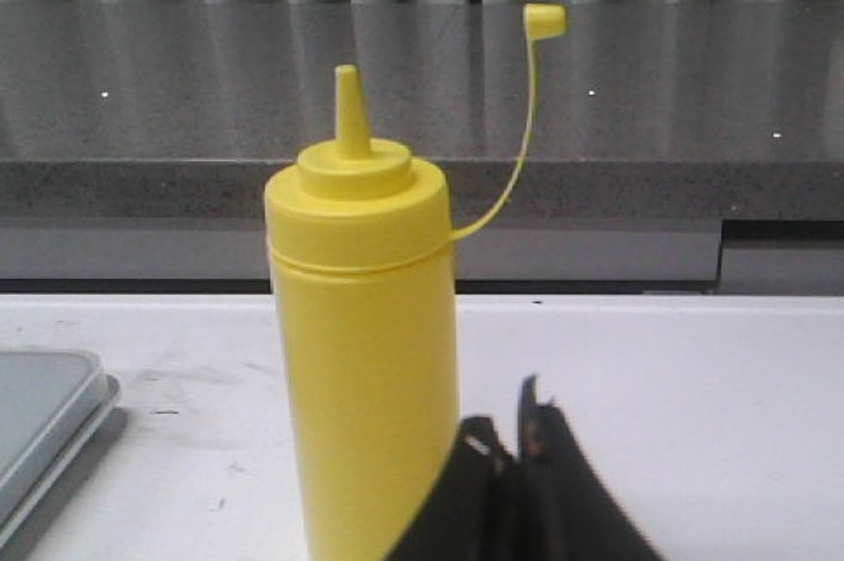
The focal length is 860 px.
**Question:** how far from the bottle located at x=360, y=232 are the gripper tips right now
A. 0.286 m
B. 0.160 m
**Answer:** B

